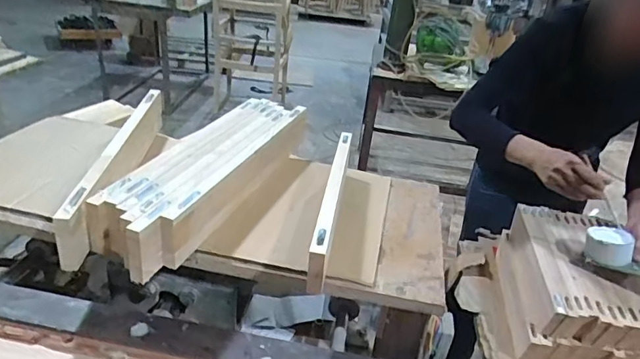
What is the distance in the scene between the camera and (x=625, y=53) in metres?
0.960

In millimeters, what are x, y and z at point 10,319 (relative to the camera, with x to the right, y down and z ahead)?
(-387, 176, 599)

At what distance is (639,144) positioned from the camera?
113.0 centimetres

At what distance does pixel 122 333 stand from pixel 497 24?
7.587 ft

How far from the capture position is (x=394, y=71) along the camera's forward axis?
2.387m

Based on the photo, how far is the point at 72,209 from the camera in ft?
1.862

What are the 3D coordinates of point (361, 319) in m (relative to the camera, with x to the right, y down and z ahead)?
(0.071, 0.243, 0.829)

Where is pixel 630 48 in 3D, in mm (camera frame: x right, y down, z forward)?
(621, -261, 956)

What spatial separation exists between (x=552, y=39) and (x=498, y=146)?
268 mm

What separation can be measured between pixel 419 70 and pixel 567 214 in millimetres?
1279

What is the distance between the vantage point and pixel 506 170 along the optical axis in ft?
3.911

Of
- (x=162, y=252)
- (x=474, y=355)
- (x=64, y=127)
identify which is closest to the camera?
(x=162, y=252)

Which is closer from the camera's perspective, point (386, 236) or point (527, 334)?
point (386, 236)

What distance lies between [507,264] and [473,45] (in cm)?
153.8

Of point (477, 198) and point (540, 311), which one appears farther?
point (477, 198)

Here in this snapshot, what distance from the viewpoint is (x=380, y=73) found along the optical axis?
2.372 m

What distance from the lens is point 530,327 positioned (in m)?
0.921

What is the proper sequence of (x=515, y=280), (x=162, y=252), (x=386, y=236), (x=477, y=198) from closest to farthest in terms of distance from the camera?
(x=162, y=252) → (x=386, y=236) → (x=515, y=280) → (x=477, y=198)

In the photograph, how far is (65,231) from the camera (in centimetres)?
56.3

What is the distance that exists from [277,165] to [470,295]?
0.561m

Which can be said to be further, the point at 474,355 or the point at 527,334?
the point at 474,355

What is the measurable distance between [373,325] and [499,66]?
0.591 m

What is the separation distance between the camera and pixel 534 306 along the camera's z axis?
95.7 cm
